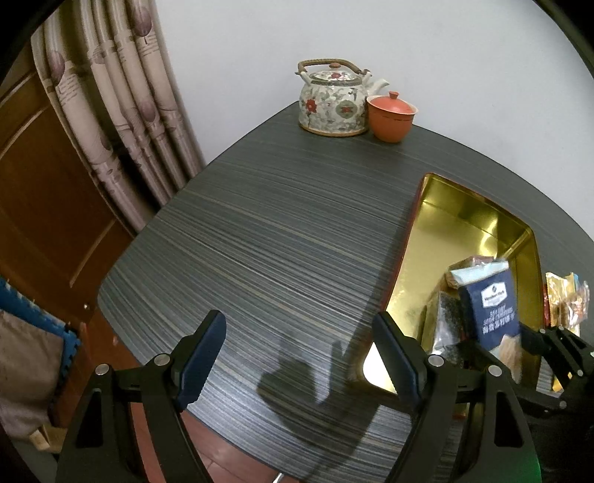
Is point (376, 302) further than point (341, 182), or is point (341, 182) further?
point (341, 182)

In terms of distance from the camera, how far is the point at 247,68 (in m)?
0.453

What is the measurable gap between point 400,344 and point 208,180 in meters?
0.319

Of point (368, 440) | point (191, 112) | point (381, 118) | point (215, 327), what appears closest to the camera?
point (215, 327)

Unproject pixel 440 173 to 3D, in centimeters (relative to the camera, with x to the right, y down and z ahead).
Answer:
(22.8, -12.5, 29.6)

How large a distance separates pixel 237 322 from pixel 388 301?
0.127 metres

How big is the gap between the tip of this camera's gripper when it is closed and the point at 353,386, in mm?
88

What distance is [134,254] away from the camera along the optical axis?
240 millimetres

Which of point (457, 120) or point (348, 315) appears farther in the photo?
point (457, 120)

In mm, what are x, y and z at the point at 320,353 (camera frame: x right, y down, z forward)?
(19, 83, 173)

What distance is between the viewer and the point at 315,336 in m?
0.182

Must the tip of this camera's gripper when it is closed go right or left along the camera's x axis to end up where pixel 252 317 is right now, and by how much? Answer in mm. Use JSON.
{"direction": "left", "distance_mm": 39}

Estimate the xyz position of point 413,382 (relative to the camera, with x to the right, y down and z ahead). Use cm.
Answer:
(4.0, 4.5, 6.3)

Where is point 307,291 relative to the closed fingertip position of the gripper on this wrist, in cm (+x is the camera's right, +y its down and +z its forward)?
(1.0, 0.1, 7.5)

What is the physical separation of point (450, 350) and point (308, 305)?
129mm

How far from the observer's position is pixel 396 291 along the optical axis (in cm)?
19.7

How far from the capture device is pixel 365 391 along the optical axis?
15.2 centimetres

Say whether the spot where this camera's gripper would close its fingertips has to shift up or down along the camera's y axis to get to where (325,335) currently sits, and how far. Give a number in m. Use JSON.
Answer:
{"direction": "down", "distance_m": 0.035}

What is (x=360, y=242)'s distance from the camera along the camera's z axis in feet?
0.758

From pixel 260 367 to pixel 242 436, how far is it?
0.208 feet

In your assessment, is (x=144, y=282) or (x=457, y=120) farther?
(x=457, y=120)

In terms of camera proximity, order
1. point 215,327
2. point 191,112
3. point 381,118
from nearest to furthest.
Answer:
1. point 215,327
2. point 381,118
3. point 191,112

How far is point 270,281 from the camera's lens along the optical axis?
8.37 inches

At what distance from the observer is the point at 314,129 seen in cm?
35.6

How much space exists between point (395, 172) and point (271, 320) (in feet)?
0.855

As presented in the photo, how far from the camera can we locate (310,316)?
19.2 centimetres

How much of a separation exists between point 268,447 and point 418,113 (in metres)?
0.576
